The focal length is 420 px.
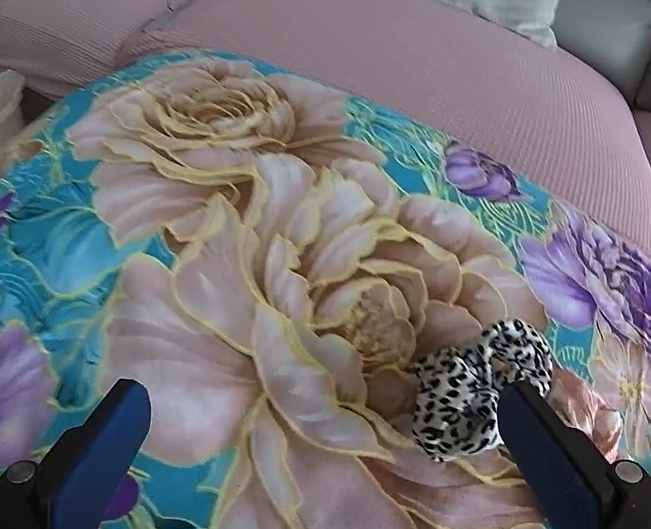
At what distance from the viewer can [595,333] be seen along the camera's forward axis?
0.238 metres

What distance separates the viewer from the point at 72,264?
0.205 meters

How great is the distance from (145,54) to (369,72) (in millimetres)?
282

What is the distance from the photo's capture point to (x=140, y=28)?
0.488 meters

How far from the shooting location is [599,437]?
0.559 ft

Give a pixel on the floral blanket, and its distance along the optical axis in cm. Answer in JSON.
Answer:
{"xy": [255, 240], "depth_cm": 23.5}

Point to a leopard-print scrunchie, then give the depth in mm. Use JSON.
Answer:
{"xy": [479, 396], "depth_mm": 159}

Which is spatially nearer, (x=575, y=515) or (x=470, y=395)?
(x=575, y=515)

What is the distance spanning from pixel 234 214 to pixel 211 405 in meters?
0.114

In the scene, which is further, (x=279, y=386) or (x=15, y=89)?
(x=15, y=89)

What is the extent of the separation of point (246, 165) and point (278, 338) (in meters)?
0.125

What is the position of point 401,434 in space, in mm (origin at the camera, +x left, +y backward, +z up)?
(-37, -186, -81)

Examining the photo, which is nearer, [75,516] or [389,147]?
[75,516]

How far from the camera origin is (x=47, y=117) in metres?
0.281

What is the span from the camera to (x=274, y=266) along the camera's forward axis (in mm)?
228

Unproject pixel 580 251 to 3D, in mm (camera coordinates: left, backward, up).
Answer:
(-197, -280, 10)

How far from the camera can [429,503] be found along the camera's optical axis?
0.550ft

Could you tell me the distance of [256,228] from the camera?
0.240 metres

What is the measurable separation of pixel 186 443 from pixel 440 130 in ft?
1.058
